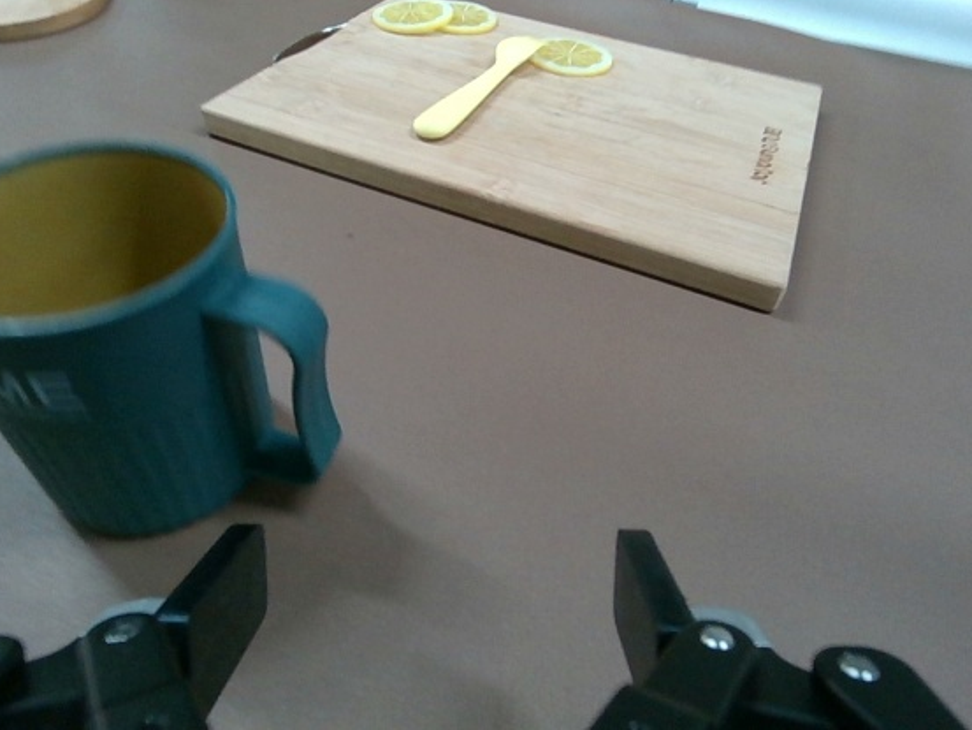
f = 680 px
To aim directly at the cup near (94, 335), the end effector must shift, in its own camera frame, up.
The left/right gap between the gripper fingers and the cup near (94, 335) measures 8 cm to the left.
